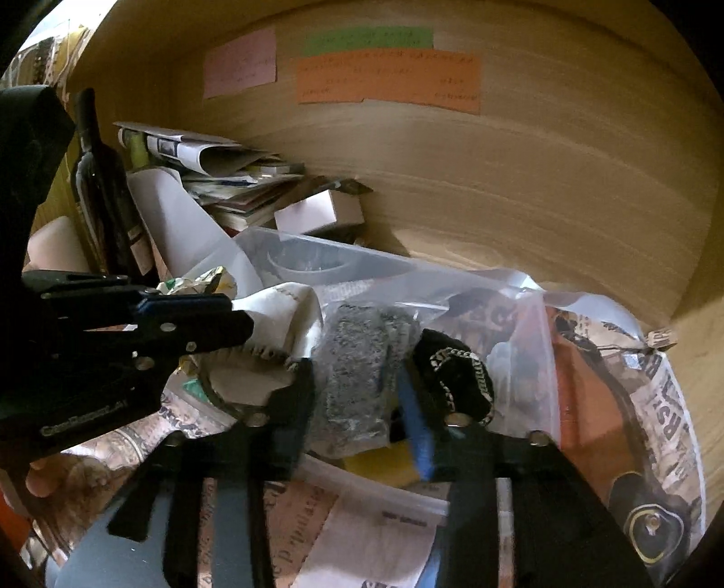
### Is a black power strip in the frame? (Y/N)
N

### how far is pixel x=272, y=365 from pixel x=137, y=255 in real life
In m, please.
0.232 m

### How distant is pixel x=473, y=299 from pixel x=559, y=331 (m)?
0.170 m

